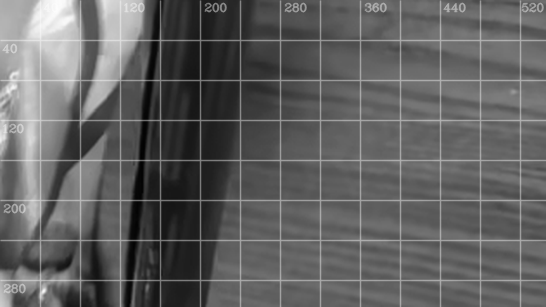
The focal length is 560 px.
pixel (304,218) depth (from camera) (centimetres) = 16
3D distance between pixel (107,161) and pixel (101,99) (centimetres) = 2
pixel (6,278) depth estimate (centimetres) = 13
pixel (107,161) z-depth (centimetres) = 16
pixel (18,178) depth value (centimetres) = 13
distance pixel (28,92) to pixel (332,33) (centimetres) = 8
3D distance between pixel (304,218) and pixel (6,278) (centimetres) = 8
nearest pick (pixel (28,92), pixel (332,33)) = pixel (28,92)
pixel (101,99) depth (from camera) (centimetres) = 14
